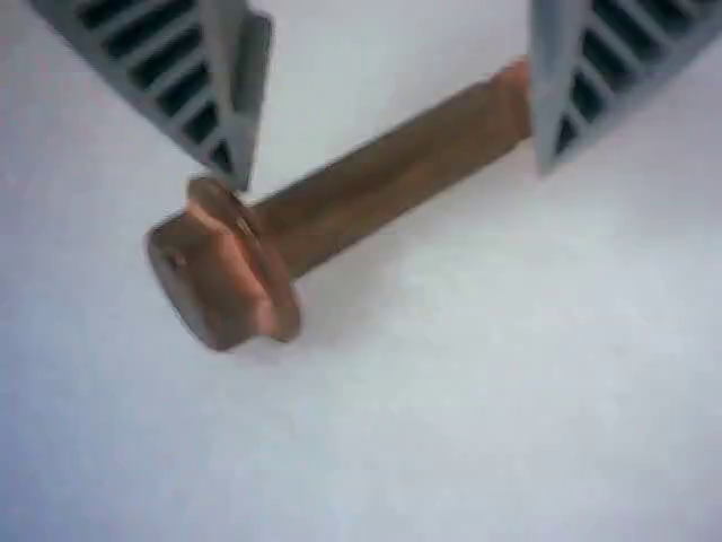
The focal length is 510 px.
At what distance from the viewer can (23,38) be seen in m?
0.122

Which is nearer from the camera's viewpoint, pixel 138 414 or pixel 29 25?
pixel 29 25

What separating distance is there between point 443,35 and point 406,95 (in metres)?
0.017

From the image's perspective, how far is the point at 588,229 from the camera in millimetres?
155

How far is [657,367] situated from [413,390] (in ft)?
0.278

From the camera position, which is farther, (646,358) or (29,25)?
(646,358)

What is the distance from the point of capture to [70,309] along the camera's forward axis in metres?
0.156

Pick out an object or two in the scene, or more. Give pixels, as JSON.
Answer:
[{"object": "coppery flanged bolt", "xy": [384, 182]}]

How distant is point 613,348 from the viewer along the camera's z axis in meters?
0.175

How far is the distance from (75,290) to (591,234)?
156mm

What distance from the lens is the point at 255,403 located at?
0.176 metres

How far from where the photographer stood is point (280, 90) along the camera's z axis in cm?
13.2

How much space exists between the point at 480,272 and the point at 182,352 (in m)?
0.098

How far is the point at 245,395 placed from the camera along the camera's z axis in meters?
0.174

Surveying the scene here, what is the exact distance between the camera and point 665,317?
17.0cm

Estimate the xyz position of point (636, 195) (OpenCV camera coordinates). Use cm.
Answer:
(8.4, -2.0, 15.1)

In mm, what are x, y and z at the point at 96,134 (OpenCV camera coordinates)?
(-66, -34, 134)
